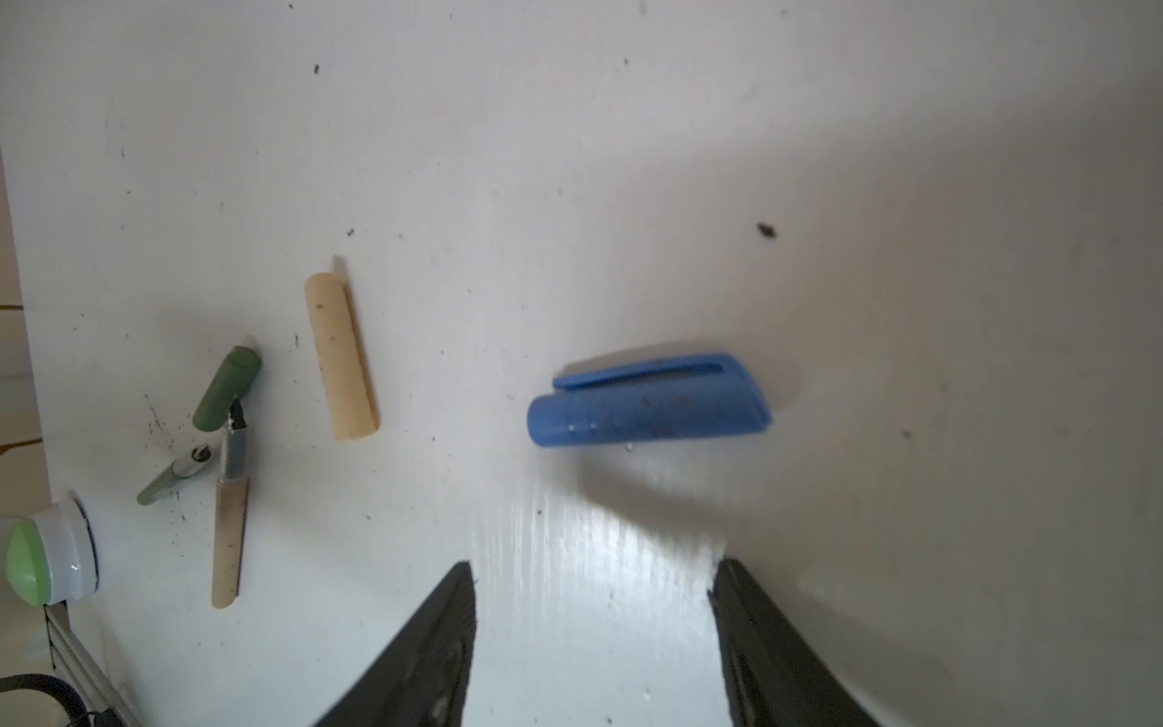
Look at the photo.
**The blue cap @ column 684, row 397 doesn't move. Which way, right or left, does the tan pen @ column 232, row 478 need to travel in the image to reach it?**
right

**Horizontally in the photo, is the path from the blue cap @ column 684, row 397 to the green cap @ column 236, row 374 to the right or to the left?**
left

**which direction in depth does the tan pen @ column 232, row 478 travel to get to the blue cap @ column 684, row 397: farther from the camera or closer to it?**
closer

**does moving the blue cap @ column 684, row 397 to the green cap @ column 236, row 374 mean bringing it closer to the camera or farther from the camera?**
farther

